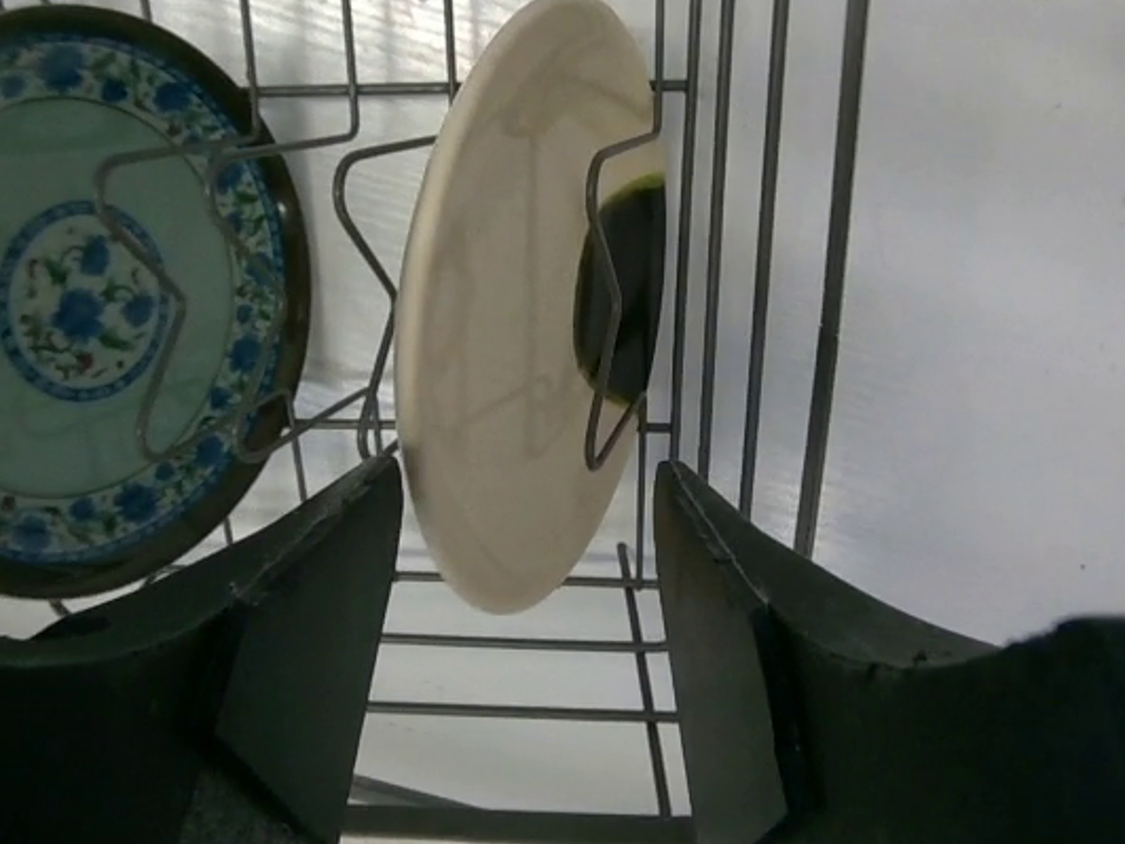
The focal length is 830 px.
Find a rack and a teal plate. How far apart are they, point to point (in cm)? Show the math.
Rack: pixel (394, 811), depth ≈ 23.1 cm
Teal plate: pixel (17, 324), depth ≈ 20.0 cm
Gap in the image plane ≈ 16.0 cm
Depth gap = 23.1 − 20.0 = 3.1 cm
Straight-line distance = √(gap in the image plane² + depth gap²) = √(16.0² + 3.1²) = 16.3 cm
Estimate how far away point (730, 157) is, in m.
0.264
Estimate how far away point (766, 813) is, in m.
0.068
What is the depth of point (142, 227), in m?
0.227
